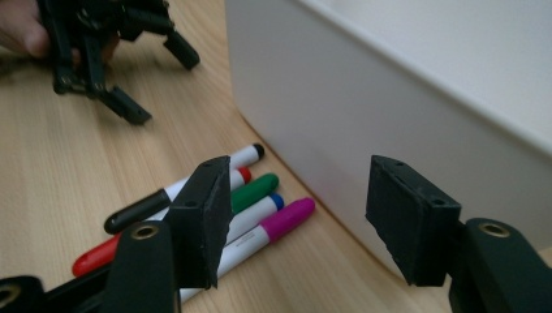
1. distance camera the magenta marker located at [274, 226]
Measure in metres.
~0.207 m
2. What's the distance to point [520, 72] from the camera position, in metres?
~0.225 m
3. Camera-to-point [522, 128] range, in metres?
~0.089 m
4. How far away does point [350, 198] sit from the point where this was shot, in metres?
~0.188 m
